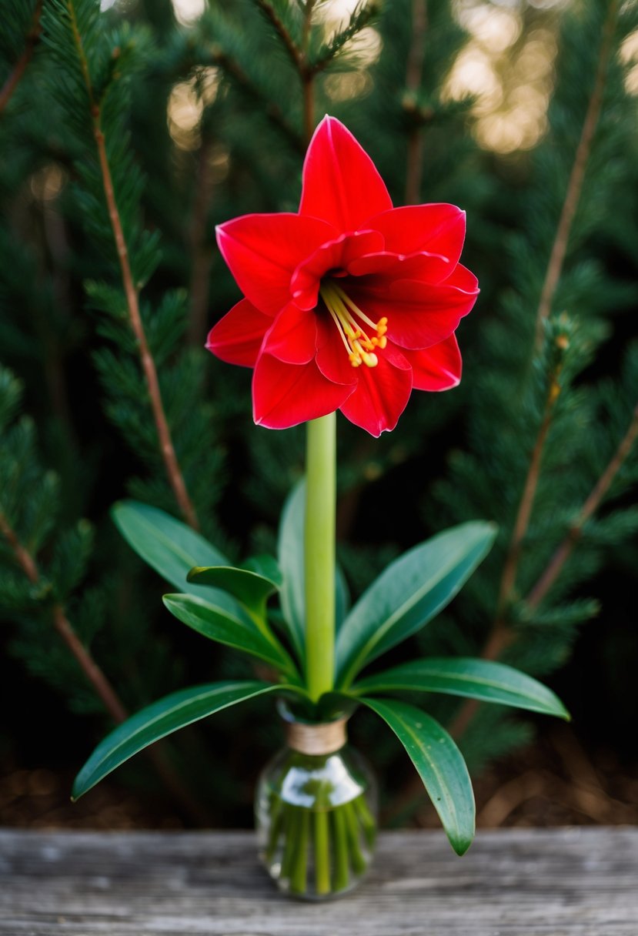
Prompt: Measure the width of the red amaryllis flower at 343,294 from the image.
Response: 143 mm

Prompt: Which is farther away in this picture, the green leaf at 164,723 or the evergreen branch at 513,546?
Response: the evergreen branch

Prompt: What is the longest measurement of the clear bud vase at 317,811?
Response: 113 mm

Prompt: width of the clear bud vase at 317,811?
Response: 77 mm

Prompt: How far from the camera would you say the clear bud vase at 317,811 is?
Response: 704 mm

